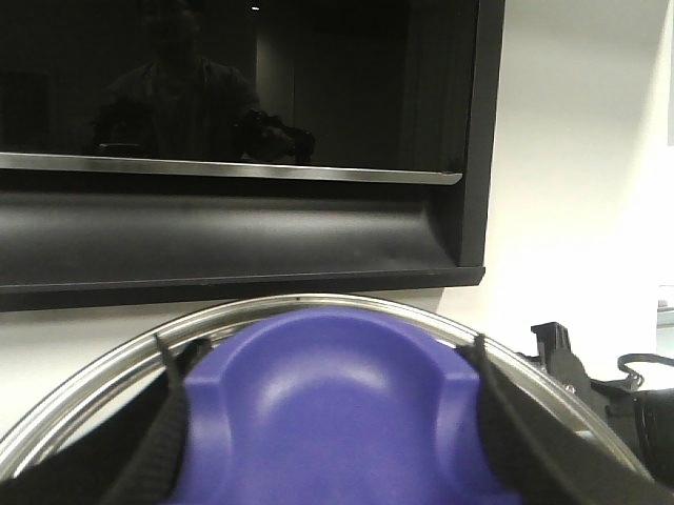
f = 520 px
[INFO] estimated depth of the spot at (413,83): 23.1 inches
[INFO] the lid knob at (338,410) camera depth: 4.1 inches
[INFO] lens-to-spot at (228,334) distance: 7.1 inches
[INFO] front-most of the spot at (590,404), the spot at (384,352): the spot at (384,352)
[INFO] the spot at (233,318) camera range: 7.4 inches
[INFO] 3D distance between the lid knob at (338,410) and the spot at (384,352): 0.6 inches
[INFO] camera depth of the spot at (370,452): 3.9 inches
